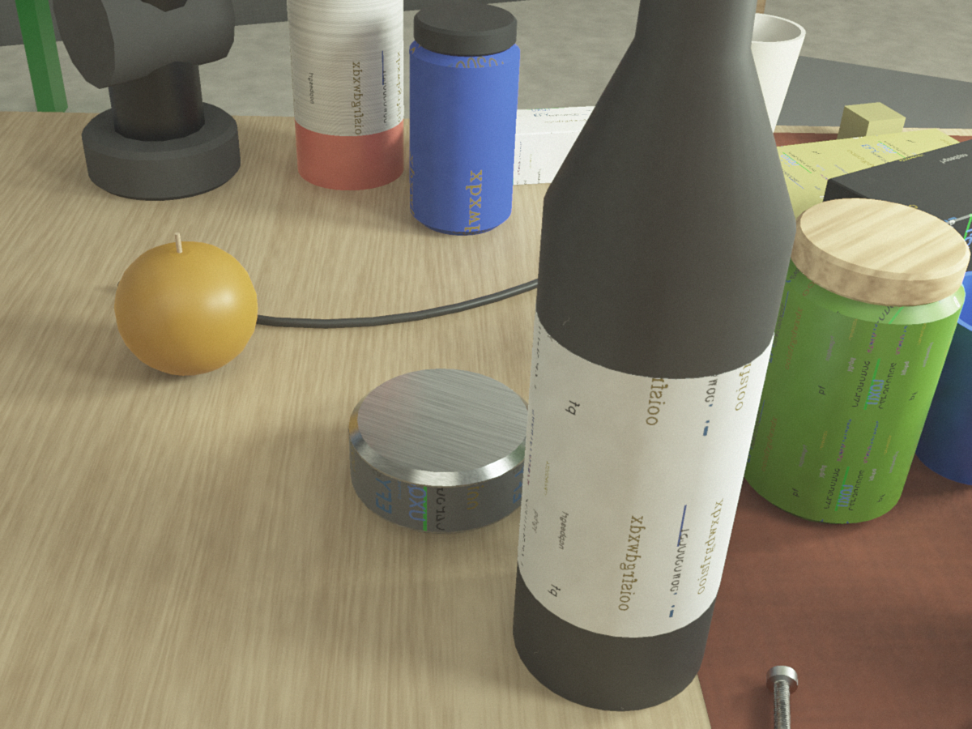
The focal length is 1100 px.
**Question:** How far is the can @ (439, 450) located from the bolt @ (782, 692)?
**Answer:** 6.6 inches

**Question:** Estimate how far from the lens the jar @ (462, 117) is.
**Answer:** 26.1 inches

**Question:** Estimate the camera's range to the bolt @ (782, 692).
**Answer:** 16.0 inches

